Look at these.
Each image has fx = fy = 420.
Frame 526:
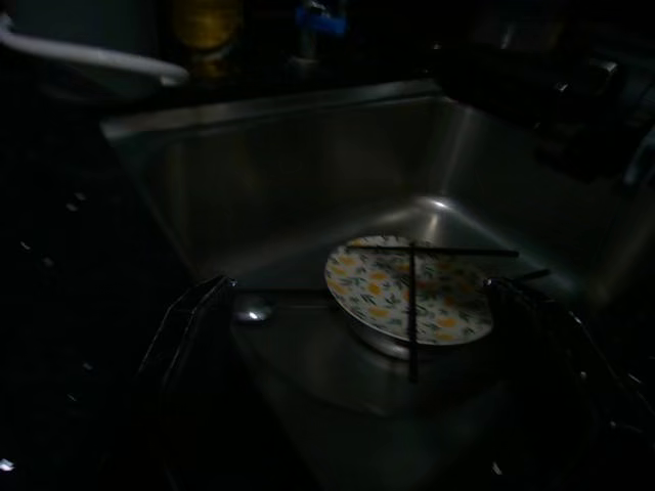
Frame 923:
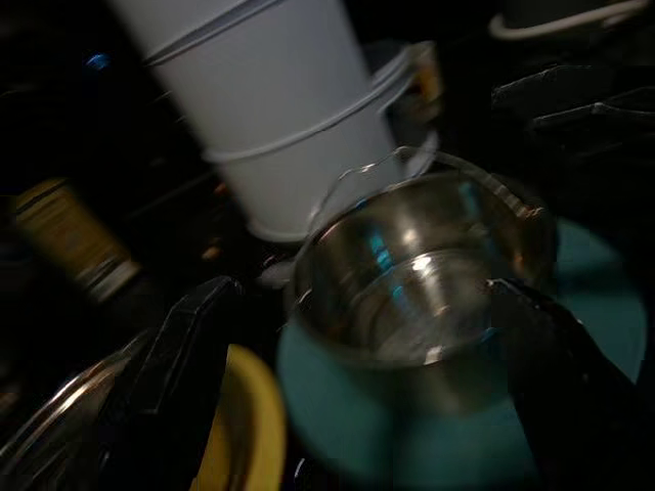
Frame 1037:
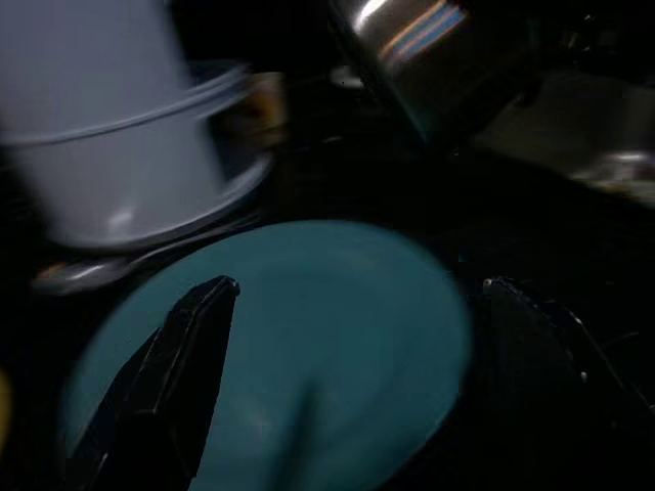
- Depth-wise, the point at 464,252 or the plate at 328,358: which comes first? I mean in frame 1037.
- The plate at 328,358.
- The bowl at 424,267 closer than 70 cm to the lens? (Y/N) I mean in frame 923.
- Y.
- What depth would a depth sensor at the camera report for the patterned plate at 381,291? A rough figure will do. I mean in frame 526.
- 45 cm.
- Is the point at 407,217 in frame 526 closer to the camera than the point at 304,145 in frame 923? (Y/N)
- N.
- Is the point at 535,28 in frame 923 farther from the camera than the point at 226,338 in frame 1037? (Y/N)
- Y.
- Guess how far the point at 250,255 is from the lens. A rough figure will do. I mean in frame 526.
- 53 cm.
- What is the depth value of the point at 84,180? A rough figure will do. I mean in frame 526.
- 27 cm.
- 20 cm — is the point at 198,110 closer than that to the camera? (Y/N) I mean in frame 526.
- N.
